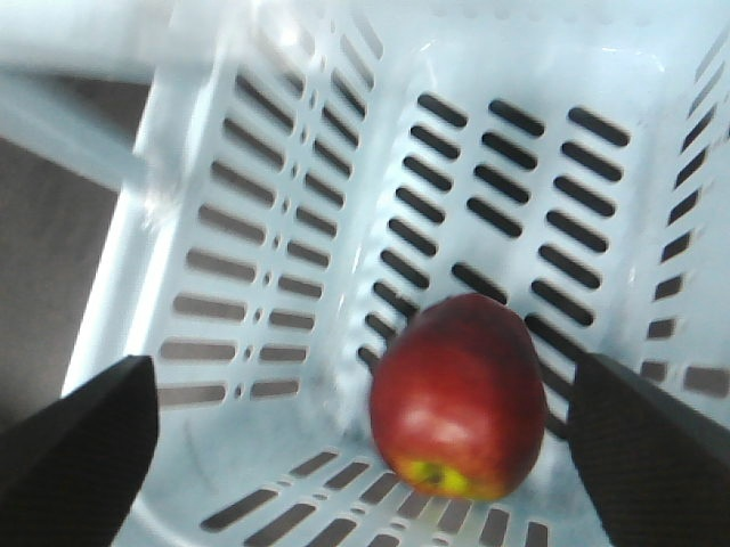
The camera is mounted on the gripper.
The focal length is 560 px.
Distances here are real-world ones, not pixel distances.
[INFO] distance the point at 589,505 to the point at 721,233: 130 mm
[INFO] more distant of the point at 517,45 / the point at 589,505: The point at 517,45
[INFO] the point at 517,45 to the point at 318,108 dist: 121 mm
